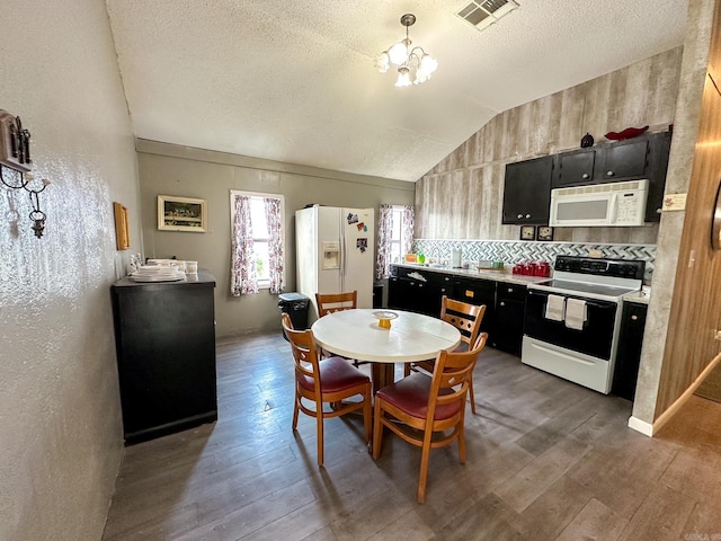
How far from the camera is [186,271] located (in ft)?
8.53

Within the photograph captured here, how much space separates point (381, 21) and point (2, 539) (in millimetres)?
3362

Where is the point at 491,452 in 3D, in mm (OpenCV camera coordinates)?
(873, 1211, 2018)

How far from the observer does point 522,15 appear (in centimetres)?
249

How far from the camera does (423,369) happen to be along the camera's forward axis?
2.64m

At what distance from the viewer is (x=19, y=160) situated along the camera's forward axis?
768 mm

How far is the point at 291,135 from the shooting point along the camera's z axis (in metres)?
3.83

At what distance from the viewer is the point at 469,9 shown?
239 centimetres

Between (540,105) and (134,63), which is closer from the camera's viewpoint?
(134,63)

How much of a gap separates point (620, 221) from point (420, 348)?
8.36 ft

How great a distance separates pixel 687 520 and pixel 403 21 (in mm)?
3706

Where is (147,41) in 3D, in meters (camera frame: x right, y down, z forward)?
(-1.72, -1.85, 2.44)

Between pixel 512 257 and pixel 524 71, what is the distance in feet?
7.22

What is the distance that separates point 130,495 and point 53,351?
3.82 feet

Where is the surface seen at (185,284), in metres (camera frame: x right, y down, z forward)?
(-1.23, 0.10, 2.12)

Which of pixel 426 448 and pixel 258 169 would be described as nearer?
pixel 426 448

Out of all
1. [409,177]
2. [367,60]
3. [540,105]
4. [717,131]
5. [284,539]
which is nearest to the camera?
[284,539]

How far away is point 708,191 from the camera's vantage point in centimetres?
225

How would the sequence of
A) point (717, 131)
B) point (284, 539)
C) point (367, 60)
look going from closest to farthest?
point (284, 539) < point (717, 131) < point (367, 60)

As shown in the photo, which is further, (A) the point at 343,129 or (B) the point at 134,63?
(A) the point at 343,129

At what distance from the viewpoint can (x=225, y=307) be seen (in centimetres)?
411

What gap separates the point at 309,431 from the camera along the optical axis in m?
2.20

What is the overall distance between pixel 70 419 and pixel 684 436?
3668 millimetres
